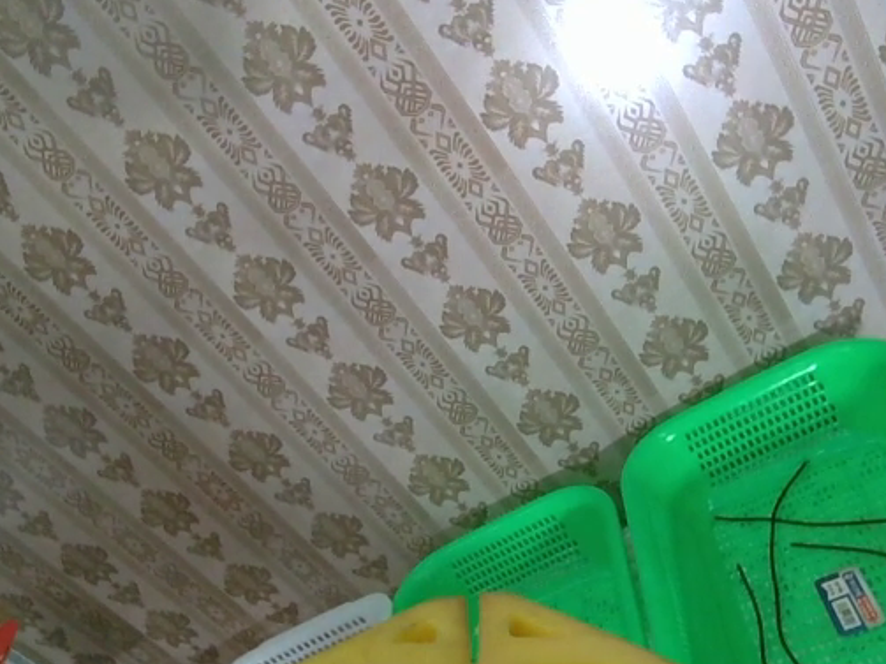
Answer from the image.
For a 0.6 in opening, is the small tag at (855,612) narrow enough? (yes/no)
No.
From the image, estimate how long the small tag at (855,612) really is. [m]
0.049 m.
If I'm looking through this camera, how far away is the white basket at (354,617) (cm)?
74.8 cm.
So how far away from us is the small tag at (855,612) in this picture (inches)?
20.4 in.
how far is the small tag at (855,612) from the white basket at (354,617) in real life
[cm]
48.3 cm.
